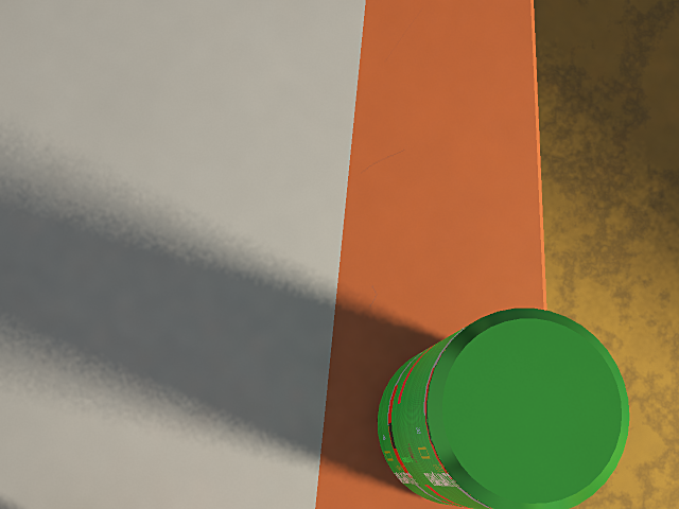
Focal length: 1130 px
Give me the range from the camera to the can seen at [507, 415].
roughly 35.5 cm
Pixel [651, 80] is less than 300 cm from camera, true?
yes
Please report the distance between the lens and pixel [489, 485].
roughly 35.0 cm
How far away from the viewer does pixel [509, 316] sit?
roughly 36.2 cm
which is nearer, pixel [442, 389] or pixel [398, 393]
pixel [442, 389]
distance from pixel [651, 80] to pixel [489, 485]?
roughly 117.8 cm
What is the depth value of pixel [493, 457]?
roughly 35.2 cm
